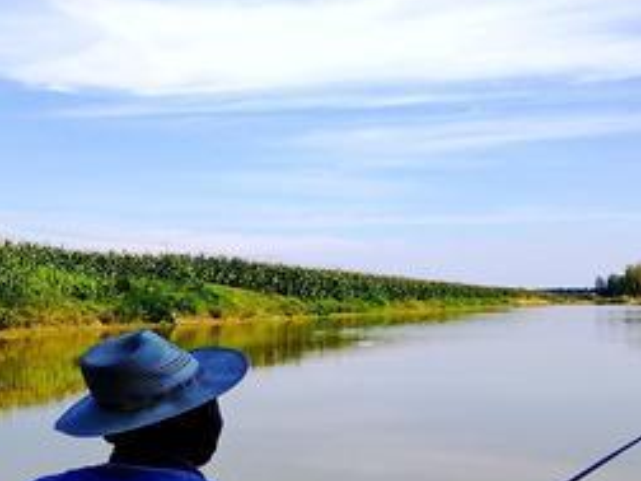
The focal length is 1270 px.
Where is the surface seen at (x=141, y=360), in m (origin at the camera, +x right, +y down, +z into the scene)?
(-0.40, 0.27, 2.84)

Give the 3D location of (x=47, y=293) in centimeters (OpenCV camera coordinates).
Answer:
(-988, 193, 4530)

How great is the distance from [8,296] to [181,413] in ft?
133

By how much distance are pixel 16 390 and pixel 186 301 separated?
33.6 m

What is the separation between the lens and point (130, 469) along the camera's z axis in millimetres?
2693

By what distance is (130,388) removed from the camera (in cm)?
282

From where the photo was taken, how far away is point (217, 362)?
301 cm

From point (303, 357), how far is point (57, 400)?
433 inches

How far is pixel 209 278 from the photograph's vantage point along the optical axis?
65.3 meters

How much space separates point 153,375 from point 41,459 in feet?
32.5

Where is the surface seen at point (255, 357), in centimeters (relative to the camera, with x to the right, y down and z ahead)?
(-146, 262, 2833)

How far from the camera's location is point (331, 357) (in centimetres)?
2834

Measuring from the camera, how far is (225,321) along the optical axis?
5534cm

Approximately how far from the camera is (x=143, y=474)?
2679 mm

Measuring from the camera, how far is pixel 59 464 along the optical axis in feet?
39.4

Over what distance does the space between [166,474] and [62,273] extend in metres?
48.3

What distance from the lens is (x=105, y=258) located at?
60.8 meters

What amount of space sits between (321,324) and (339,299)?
23673 millimetres
